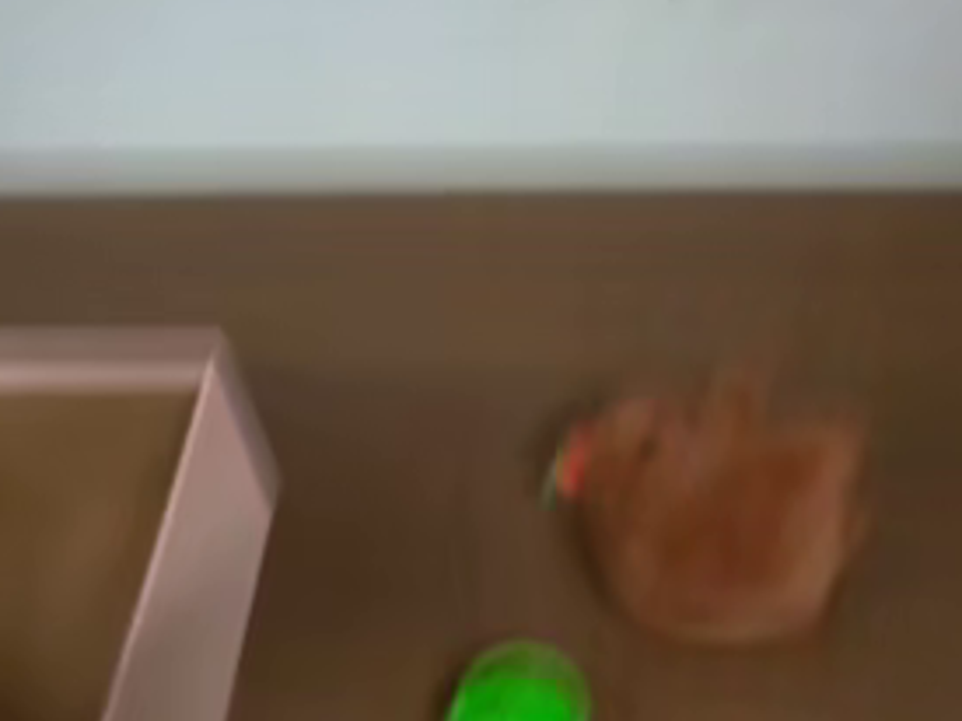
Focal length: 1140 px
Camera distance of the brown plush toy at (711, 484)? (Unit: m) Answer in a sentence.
Along the camera's viewing axis, the brown plush toy at (711, 484) is 0.430 m out.

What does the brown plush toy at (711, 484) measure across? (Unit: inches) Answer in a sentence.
To fit around the brown plush toy at (711, 484), the fingers should spread 4.3 in.

